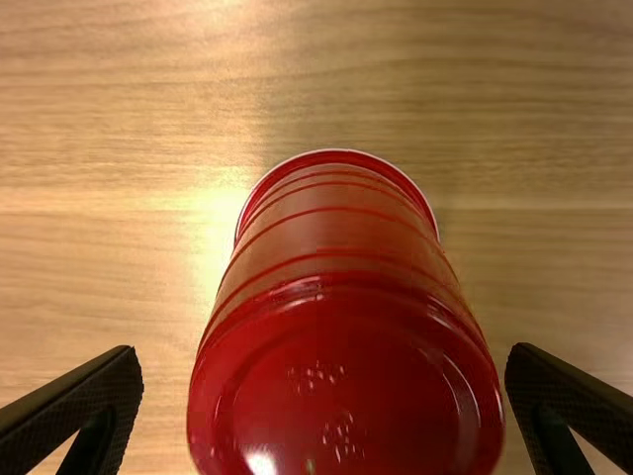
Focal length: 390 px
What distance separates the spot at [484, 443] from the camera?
approximately 3.0 in

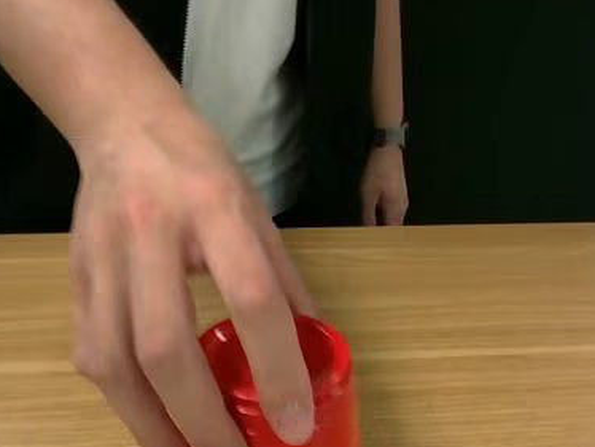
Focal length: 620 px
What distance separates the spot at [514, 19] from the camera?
approximately 35.3 in

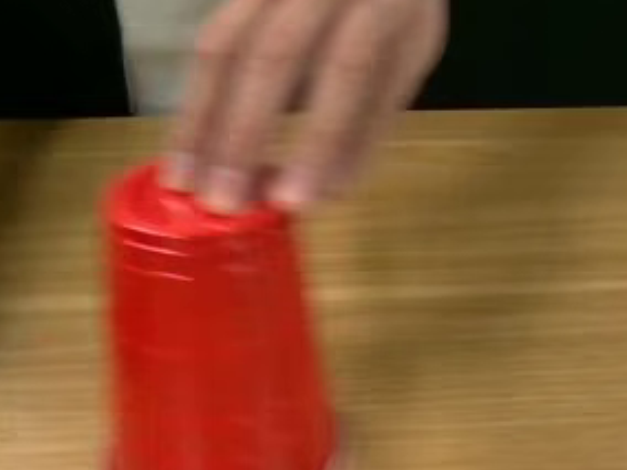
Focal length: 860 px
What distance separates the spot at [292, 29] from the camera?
approximately 11.5 in

